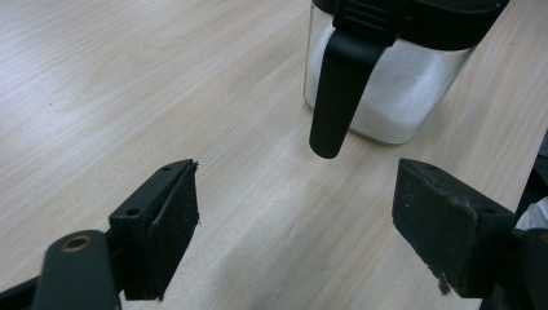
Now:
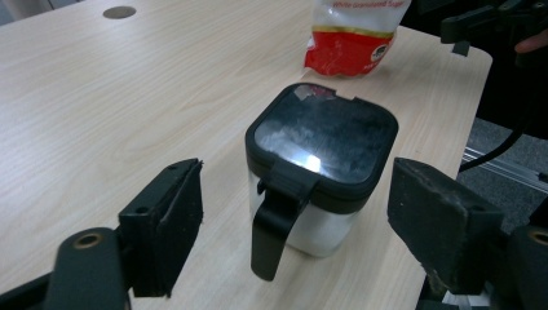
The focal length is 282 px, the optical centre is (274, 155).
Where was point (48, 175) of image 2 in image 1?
[78, 60]
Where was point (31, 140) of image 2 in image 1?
[61, 28]
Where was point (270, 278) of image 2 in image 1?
[332, 155]
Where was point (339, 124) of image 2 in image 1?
out of view
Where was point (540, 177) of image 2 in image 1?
out of view
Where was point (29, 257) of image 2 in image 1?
[61, 133]
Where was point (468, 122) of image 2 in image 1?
out of view
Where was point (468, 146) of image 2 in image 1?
hidden
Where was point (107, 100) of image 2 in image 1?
out of view
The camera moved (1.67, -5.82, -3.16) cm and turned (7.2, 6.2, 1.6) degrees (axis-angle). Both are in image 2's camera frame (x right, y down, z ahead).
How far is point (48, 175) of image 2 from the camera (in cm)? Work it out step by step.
Match in image 1: (78, 60)
Lens distortion: small
Without the rotation = (78, 60) rotated by (-7.2, -6.2, -1.6) degrees = (35, 98)
Disparity in y = 98 - 175 = -77 px
Pixels from centre = 98 - 155 = -57 px
Depth = (focal length * move down - pixels from centre * move ahead) / disparity = (282 * (-5.82) - (-57) * (-3.16)) / (-77) = (-1641.24 - 180.12) / (-77) = -1821.36 / (-77) = 23.7 cm
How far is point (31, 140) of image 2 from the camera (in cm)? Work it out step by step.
Match in image 1: (61, 28)
Lens distortion: small
Without the rotation = (61, 28) rotated by (-7.2, -6.2, -1.6) degrees = (18, 66)
Disparity in y = 66 - 140 = -74 px
Pixels from centre = 66 - 155 = -89 px
Depth = (focal length * move down - pixels from centre * move ahead) / disparity = (282 * (-5.82) - (-89) * (-3.16)) / (-74) = (-1641.24 - 281.24) / (-74) = -1922.48 / (-74) = 26.0 cm
